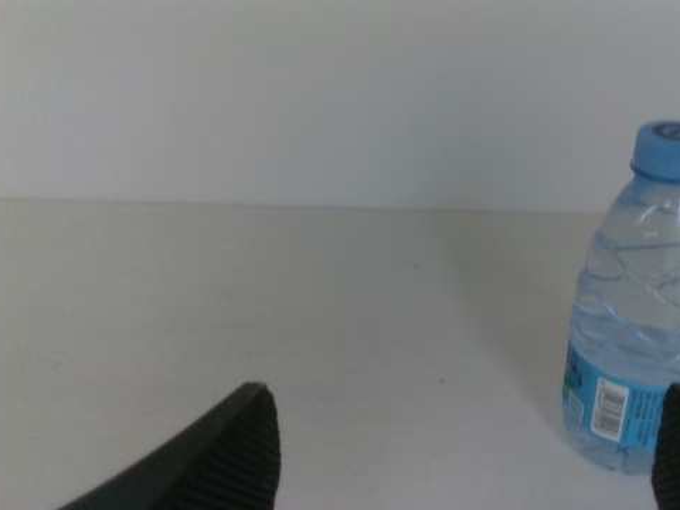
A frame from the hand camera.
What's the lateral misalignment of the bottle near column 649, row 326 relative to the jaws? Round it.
It comes to 8 centimetres right.
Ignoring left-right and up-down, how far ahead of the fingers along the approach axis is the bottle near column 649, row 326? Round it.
The bottle near column 649, row 326 is 14 centimetres ahead.
